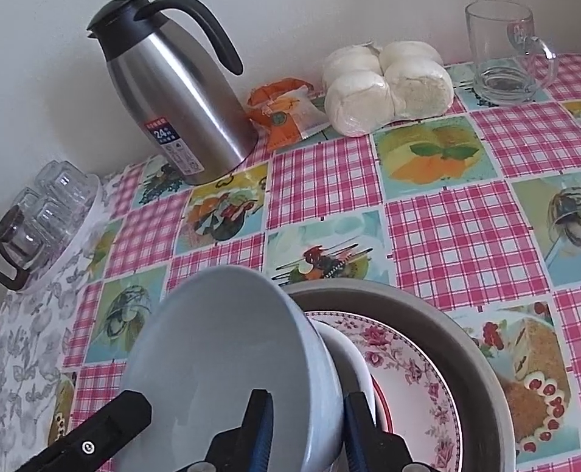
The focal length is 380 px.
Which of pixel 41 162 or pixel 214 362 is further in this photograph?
pixel 41 162

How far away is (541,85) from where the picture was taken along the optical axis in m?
0.35

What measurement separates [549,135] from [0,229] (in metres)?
0.83

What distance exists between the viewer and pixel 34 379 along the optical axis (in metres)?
0.41

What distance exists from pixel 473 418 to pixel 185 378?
14.9cm

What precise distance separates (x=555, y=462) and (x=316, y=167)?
0.36 m

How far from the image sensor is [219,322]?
0.15m

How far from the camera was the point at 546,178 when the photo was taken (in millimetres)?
295

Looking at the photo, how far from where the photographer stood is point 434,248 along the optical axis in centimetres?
29.8

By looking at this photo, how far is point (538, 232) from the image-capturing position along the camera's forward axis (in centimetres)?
26.7

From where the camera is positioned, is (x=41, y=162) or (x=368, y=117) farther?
(x=41, y=162)

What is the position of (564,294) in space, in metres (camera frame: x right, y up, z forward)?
(0.208, -0.035, 0.227)

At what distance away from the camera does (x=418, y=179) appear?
0.35 m

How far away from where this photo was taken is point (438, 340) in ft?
0.64

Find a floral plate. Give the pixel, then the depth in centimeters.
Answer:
(418, 392), 19.6 centimeters

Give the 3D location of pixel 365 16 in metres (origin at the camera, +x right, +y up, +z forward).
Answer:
(0.102, 0.322, 0.466)

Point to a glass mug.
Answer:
(504, 51)

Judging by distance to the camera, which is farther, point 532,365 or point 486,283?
point 486,283

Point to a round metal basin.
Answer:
[472,349]

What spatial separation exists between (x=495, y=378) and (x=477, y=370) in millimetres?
11
